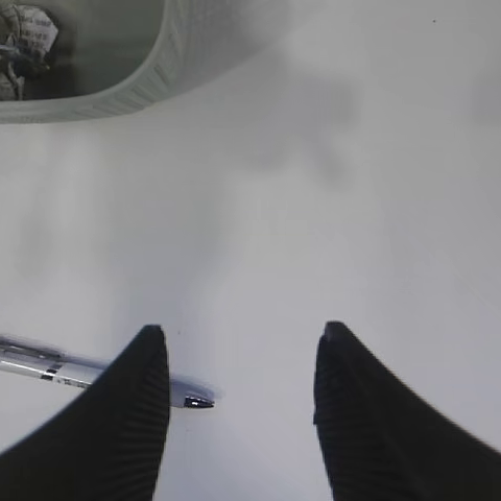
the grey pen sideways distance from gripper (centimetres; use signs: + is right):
-12
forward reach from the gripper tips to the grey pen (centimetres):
13
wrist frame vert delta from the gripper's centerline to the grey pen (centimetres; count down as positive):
+11
